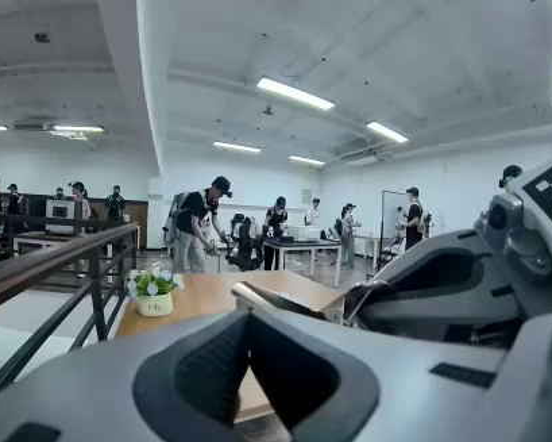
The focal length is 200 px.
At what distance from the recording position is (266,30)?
1970 mm

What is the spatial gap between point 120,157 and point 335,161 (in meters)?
6.03

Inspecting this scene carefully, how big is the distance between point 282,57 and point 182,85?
176.7cm

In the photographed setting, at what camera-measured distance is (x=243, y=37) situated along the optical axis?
206.0 cm

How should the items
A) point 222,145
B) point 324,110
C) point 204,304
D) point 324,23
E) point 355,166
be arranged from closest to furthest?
point 204,304 < point 324,23 < point 324,110 < point 222,145 < point 355,166

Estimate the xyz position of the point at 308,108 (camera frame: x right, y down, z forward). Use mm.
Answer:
(689, -2186, 3694)

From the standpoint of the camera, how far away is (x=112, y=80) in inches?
91.19

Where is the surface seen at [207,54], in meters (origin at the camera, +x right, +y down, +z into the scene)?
(-0.930, -2.432, 2.310)

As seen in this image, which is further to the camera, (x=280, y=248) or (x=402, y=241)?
(x=402, y=241)

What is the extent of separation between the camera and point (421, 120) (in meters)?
4.13

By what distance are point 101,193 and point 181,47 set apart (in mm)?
3964

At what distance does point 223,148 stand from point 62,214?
4130mm

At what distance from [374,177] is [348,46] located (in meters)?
3.88

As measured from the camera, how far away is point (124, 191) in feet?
13.84

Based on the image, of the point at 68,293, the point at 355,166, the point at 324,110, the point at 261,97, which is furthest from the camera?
the point at 355,166

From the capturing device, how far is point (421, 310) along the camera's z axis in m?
0.11

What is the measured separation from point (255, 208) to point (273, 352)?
5589 millimetres

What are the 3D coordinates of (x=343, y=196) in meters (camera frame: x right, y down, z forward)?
(2.038, -0.711, 6.066)

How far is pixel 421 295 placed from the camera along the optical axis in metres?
0.12

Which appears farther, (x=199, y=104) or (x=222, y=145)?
(x=222, y=145)

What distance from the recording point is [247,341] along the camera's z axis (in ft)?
0.33

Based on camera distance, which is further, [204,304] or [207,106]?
[207,106]

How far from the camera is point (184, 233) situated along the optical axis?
222.5cm
